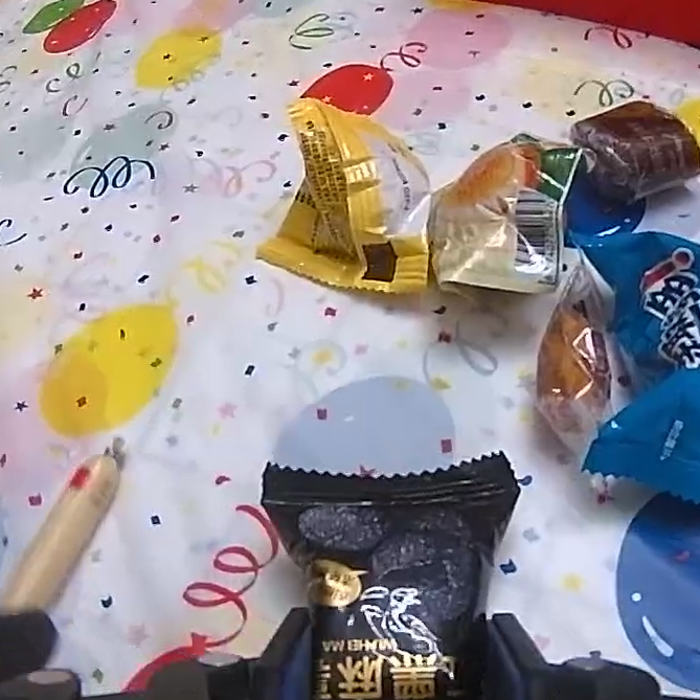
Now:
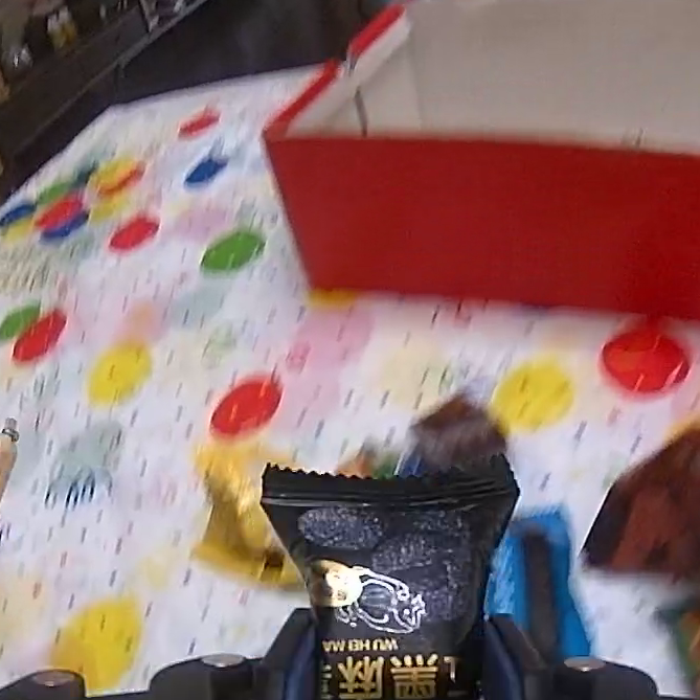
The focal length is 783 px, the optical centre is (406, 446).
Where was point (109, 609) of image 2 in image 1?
[134, 316]
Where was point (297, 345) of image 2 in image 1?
[412, 41]
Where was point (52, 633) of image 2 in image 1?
[51, 345]
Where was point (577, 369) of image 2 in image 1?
out of view
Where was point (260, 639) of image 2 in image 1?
[351, 368]
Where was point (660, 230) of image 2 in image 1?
out of view
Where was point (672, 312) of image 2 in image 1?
out of view
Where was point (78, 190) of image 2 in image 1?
out of view
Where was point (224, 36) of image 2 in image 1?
out of view
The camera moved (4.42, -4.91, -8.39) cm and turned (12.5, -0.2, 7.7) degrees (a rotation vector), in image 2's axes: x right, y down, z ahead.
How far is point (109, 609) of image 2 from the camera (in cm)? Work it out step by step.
In image 1: (134, 316)
Lens distortion: too large to triangulate
Depth by eye ≈ 32.4 cm
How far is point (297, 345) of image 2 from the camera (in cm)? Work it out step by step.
In image 1: (412, 41)
Lens distortion: too large to triangulate
Depth by eye ≈ 41.9 cm
